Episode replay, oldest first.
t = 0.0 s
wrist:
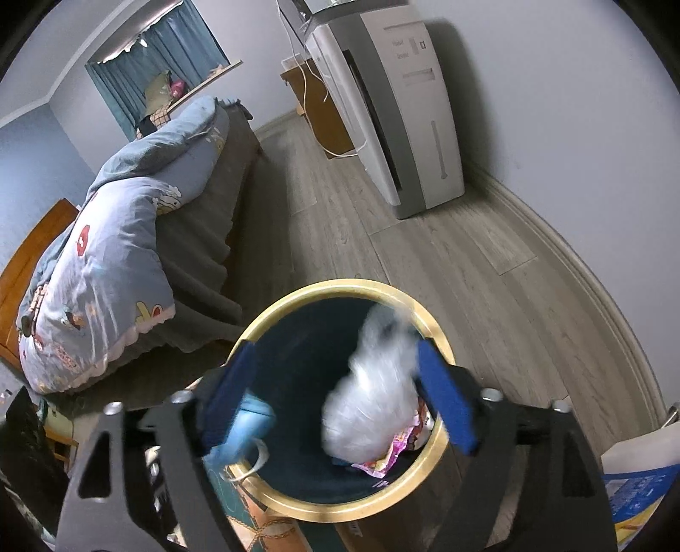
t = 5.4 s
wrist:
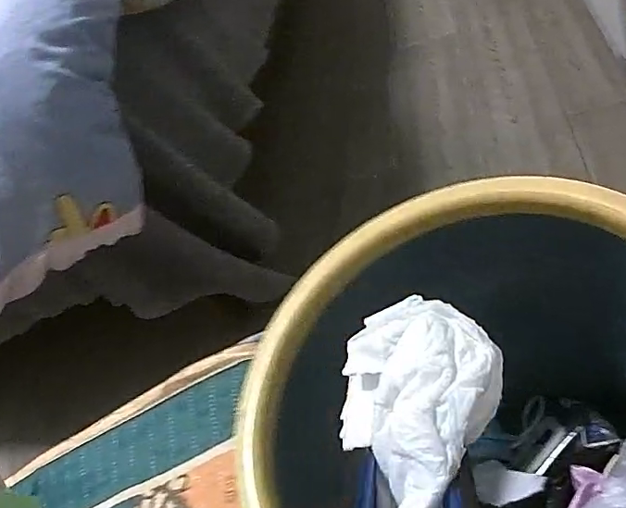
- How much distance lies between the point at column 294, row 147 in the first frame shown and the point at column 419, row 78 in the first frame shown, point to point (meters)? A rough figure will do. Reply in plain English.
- Straight-line distance, the point at column 294, row 147 in the first frame shown to the point at column 419, row 78 in the first frame shown: 1.28 m.
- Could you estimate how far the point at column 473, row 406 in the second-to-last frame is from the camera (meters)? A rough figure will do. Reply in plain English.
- From the lens, the point at column 473, row 406 in the second-to-last frame is about 0.07 m away.
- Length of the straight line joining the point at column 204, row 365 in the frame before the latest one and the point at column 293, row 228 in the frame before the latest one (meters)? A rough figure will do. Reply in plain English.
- The Euclidean distance from the point at column 204, row 365 in the frame before the latest one to the point at column 293, row 228 in the frame before the latest one measures 0.56 m.
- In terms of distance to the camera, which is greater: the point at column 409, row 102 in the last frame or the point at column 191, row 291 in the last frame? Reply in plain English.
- When the point at column 409, row 102 in the last frame and the point at column 191, row 291 in the last frame are compared by camera distance, the farther is the point at column 409, row 102 in the last frame.
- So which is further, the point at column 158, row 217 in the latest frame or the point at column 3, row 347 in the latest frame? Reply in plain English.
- Out of the point at column 158, row 217 in the latest frame and the point at column 3, row 347 in the latest frame, the one further from the camera is the point at column 3, row 347 in the latest frame.
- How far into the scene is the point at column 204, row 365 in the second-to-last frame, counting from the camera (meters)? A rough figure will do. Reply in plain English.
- The z-distance from the camera to the point at column 204, row 365 in the second-to-last frame is 0.68 m.
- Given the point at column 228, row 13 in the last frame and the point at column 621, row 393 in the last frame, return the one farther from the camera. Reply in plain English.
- Of the point at column 228, row 13 in the last frame and the point at column 621, row 393 in the last frame, the one farther from the camera is the point at column 228, row 13 in the last frame.
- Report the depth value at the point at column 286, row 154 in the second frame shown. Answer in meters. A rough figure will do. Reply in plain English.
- The camera sees the point at column 286, row 154 in the second frame shown at a depth of 0.92 m.
